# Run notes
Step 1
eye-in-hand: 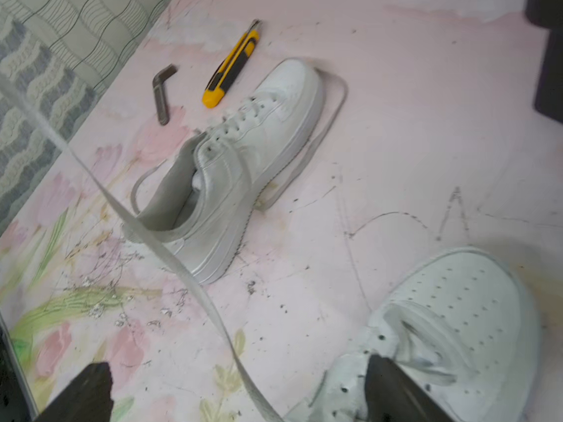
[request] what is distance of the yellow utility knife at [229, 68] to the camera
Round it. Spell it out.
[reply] nineteen inches
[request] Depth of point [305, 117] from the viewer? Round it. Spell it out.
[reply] fifteen inches
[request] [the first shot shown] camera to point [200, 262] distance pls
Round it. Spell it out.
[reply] thirteen inches
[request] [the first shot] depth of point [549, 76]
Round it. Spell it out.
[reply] eleven inches
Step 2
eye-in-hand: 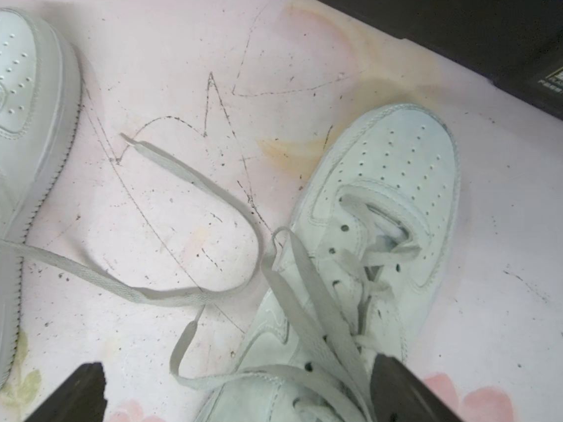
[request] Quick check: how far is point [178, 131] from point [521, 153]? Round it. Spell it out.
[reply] ten inches
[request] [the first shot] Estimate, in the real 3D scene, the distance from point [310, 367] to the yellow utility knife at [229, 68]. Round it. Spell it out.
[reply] fifteen inches
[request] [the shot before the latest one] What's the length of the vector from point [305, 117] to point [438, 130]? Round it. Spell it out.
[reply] five inches
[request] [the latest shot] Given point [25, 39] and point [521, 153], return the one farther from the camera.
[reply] point [521, 153]
